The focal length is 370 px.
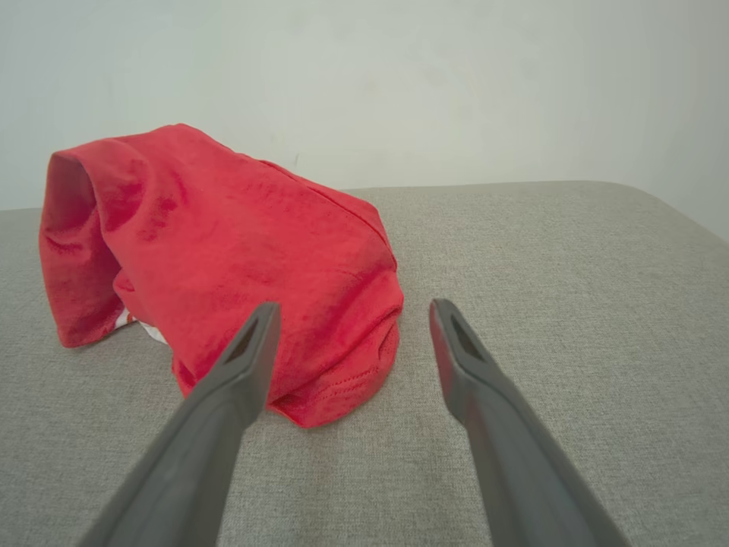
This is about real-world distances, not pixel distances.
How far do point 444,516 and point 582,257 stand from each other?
23.8 centimetres

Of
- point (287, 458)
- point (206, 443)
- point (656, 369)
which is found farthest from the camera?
point (656, 369)

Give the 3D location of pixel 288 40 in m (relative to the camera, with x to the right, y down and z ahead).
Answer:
(-0.108, -0.330, 0.542)

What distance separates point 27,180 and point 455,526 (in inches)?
34.10

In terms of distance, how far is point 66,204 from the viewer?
211 mm

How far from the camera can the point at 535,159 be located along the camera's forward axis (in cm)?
60.8

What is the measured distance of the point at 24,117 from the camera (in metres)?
0.602

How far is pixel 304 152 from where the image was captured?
0.619 metres

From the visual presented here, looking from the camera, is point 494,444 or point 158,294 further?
point 158,294

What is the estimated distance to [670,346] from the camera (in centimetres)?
21.5

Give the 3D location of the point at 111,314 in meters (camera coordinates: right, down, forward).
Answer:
(-0.168, 0.027, 0.241)

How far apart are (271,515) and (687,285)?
32.0 cm

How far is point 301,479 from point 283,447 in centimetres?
1.9

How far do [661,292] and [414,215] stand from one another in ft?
0.703

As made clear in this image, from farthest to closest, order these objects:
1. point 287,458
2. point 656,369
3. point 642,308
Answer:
point 642,308 > point 656,369 > point 287,458

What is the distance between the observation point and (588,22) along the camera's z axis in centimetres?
51.1

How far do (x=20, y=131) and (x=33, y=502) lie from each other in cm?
70.5

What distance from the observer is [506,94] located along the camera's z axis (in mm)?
563

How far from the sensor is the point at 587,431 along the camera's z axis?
17.5 centimetres

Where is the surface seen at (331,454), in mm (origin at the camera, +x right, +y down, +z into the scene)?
(-16, 89, 175)

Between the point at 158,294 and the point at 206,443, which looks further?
the point at 158,294

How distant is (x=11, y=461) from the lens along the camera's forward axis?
178 millimetres

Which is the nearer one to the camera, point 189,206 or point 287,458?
point 287,458
